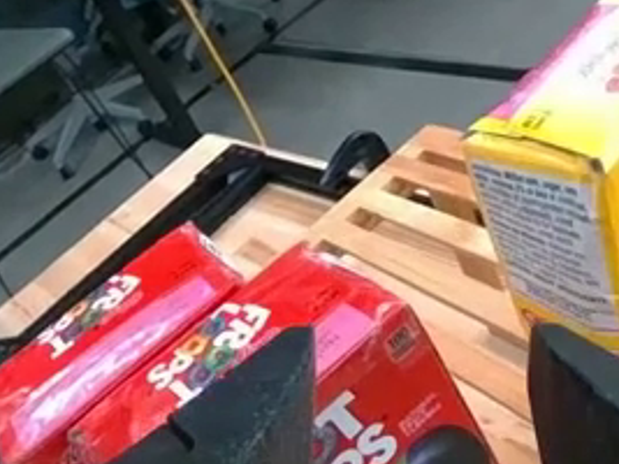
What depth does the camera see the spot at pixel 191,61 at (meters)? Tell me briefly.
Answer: Maybe 3.48 metres.
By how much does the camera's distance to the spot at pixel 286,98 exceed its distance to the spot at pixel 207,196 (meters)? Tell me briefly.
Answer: Around 2.16 metres deeper.
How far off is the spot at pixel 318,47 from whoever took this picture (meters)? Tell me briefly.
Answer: That's 3.21 metres.
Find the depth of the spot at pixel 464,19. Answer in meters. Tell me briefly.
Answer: 2.83 metres.
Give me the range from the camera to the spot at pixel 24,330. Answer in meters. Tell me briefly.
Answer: Approximately 0.78 metres.
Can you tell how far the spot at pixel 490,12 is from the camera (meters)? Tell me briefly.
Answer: That's 2.80 metres.
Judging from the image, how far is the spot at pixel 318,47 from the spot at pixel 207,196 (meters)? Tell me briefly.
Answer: They're about 2.53 metres apart.
